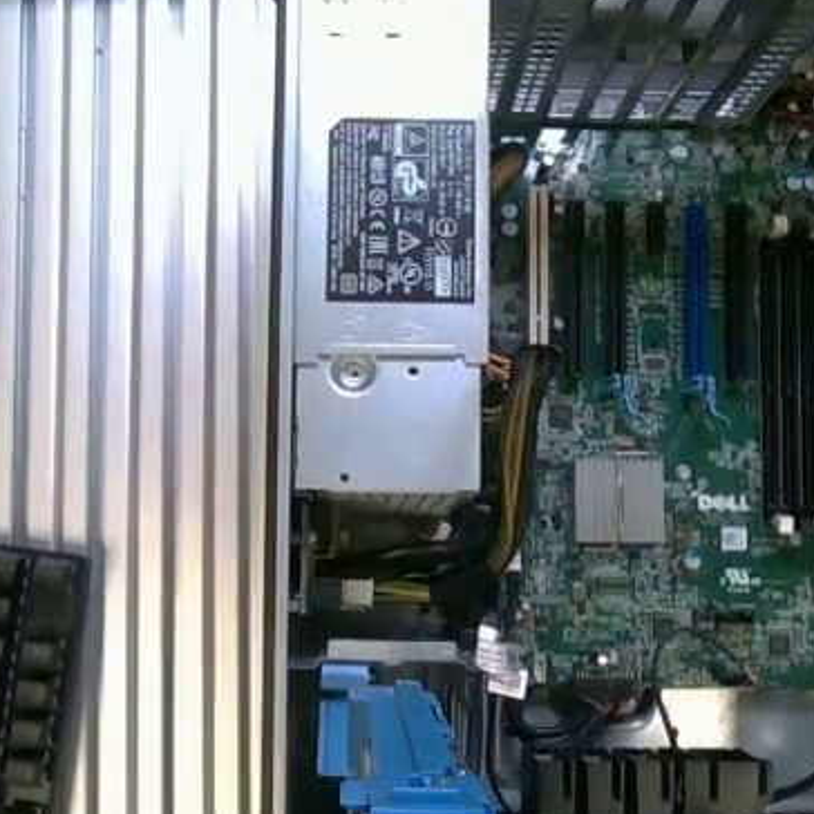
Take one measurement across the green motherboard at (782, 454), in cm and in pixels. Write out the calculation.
Real span ≈ 28.2 cm
Endpoints: (782, 126), (782, 685)
Apparent span = 685 - 126 = 559 px
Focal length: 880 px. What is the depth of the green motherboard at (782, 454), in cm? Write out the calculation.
Depth = focal length × real span / apparent span = 880 × 28.2 / 559 = 44.4 cm
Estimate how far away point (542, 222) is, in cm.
43.1
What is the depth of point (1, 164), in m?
0.467
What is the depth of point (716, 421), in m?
0.437
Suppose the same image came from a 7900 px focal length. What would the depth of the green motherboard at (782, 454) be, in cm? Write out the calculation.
Depth = focal length × real span / apparent span = 7900 × 28.2 / 559 = 398.5 cm
